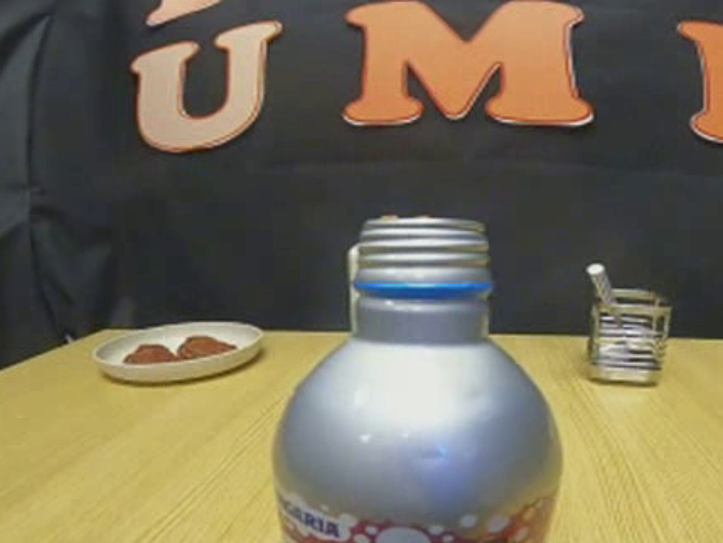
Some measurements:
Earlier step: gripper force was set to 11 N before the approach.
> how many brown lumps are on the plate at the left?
Two
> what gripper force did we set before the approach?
11 N
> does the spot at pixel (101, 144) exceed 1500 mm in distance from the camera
nope
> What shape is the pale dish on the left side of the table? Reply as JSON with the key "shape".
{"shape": "oval"}
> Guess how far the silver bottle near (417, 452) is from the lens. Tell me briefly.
Estimated at 95 mm.
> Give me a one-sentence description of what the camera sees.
A silver bottle with an open threaded neck stands in front of a wooden table holding a pale dish of brown items and a small wire basket, with large orange and cream letters on a black backdrop.
